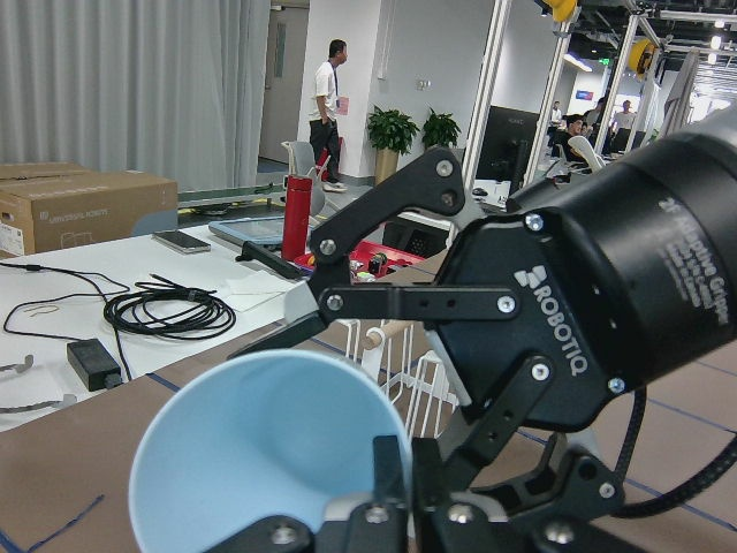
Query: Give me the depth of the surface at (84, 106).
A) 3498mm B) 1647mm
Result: A) 3498mm
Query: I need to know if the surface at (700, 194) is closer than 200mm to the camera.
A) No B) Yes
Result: B) Yes
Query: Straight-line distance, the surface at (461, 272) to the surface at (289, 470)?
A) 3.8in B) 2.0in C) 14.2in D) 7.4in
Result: A) 3.8in
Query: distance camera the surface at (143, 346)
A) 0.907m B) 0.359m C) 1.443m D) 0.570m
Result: A) 0.907m
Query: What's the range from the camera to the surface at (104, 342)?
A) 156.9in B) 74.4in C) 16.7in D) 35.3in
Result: D) 35.3in
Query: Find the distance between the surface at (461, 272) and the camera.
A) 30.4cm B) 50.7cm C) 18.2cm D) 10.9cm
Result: C) 18.2cm
